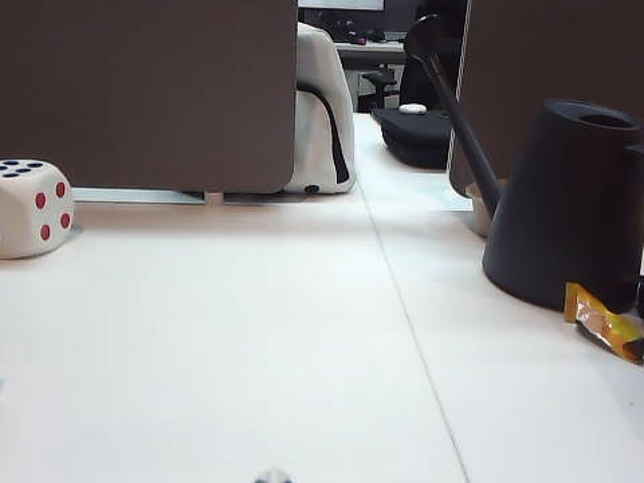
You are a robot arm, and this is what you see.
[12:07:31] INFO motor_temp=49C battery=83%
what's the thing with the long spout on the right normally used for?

watering plants

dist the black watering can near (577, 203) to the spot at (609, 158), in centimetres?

4 centimetres

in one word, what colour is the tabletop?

white

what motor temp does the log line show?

the log line shows a motor temp of 49 c.

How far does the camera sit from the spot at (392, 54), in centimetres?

360 centimetres

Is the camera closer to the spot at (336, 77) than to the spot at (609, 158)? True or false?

False

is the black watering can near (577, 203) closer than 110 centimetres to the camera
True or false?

True

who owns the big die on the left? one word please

unknown

